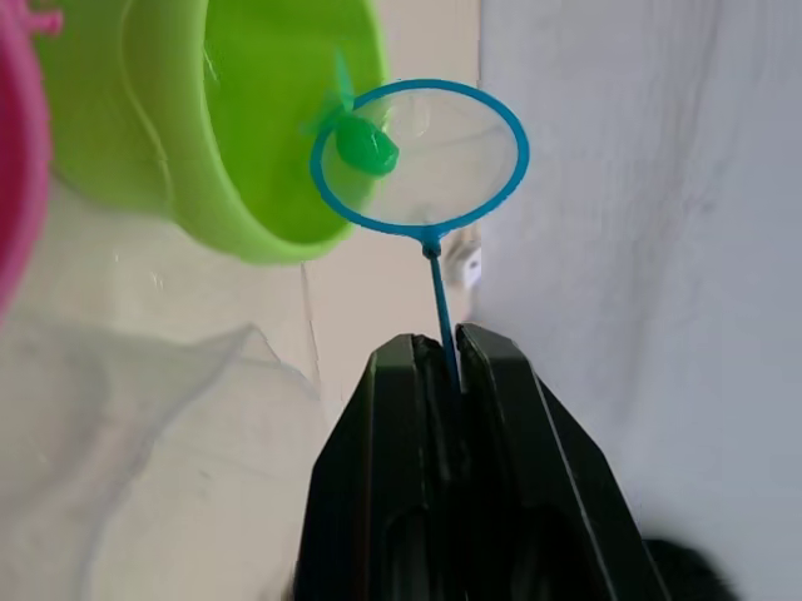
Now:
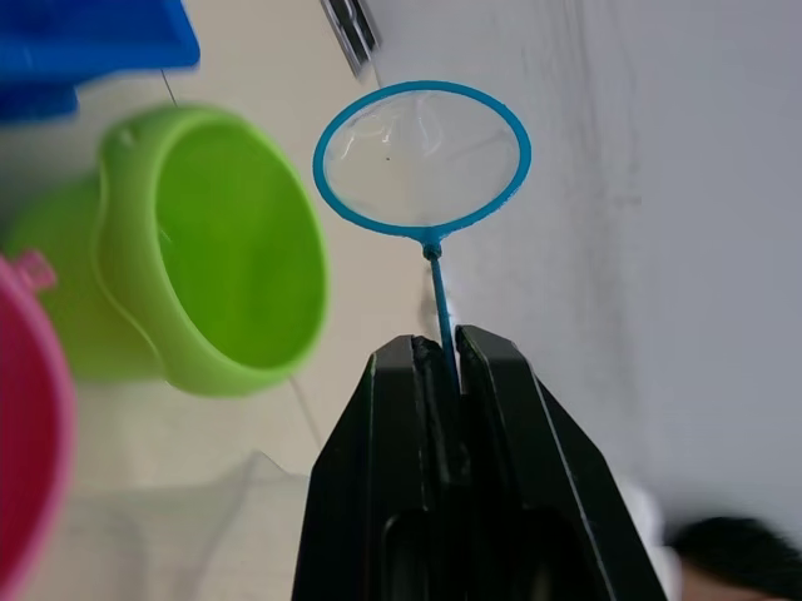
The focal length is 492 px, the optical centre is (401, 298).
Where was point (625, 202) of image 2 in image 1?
[703, 206]
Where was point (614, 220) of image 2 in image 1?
[684, 222]
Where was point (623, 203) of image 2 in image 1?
[700, 206]
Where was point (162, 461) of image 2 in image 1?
[147, 309]
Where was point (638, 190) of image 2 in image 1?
[722, 197]
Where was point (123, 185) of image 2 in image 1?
out of view
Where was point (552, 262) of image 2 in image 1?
[602, 245]
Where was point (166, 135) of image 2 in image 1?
out of view
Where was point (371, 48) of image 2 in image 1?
out of view
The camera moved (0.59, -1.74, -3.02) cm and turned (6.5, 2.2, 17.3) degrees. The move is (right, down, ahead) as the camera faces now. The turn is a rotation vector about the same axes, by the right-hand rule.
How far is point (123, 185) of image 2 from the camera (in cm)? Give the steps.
In image 1: out of view, so can't triangulate
Depth by eye ~ 15.9 cm
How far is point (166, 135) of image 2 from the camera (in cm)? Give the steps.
In image 1: out of view, so can't triangulate
Depth by eye ~ 17.3 cm
